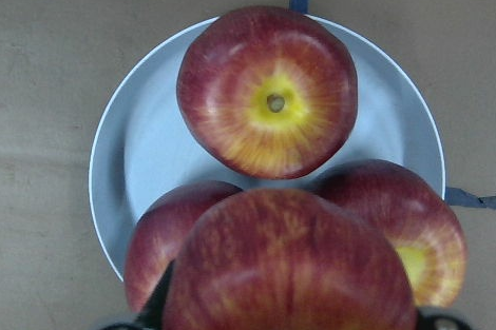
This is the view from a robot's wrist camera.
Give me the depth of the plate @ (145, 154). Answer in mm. Estimated at 267 millimeters.
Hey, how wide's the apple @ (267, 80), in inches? Roughly 2.9 inches.
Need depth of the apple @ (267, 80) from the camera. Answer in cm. I'd say 19.0 centimeters.
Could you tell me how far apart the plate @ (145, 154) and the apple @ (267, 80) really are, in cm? It comes to 10.6 centimeters.
